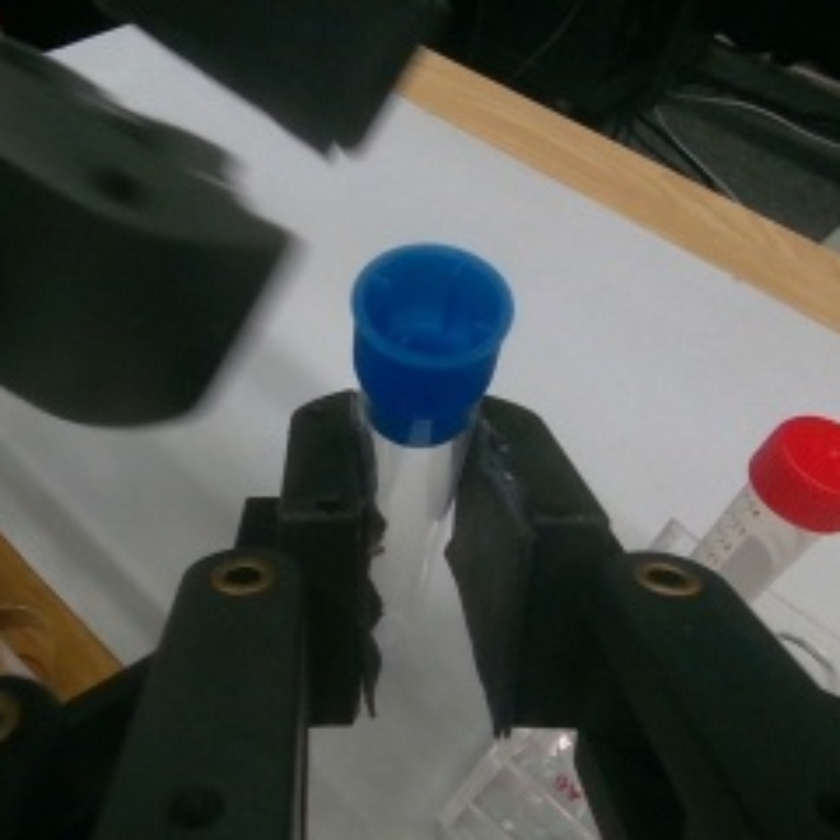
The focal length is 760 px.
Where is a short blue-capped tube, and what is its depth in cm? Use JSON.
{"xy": [432, 295], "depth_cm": 6.7}
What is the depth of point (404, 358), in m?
0.062
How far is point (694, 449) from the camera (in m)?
0.304
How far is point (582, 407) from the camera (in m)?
0.315
